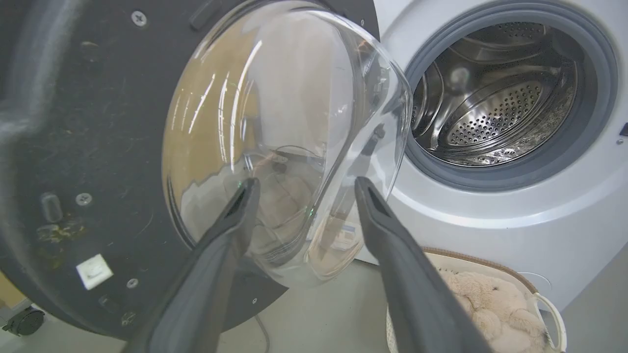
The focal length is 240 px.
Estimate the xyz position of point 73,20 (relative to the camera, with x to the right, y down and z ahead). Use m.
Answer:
(-0.124, -0.078, 0.116)

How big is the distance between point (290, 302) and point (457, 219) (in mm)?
460

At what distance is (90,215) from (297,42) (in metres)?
0.189

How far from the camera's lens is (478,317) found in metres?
0.449

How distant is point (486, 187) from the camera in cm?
48.9

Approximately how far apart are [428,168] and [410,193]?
0.240ft

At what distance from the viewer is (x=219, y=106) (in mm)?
178

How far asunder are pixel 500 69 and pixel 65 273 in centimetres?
96.3

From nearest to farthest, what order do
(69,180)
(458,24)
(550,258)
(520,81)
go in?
(69,180)
(458,24)
(550,258)
(520,81)

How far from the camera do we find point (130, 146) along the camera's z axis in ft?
0.505

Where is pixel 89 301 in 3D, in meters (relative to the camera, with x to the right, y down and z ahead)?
(-0.158, 0.093, 0.161)

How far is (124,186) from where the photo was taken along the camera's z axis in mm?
158

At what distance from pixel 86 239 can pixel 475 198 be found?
1.998 feet

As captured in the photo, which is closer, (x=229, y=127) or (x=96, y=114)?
(x=96, y=114)

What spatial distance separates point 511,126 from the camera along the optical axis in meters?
0.719

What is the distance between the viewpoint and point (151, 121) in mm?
159

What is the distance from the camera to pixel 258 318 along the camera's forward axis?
58.9 centimetres

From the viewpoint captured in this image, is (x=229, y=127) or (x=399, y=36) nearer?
(x=229, y=127)

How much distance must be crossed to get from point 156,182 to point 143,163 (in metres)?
0.018

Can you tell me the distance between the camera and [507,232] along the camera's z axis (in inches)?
19.57

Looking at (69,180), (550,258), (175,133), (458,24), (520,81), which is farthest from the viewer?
(520,81)

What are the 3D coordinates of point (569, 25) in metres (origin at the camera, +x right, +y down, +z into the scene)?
(0.381, -0.216, 0.328)

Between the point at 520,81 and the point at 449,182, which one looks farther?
the point at 520,81
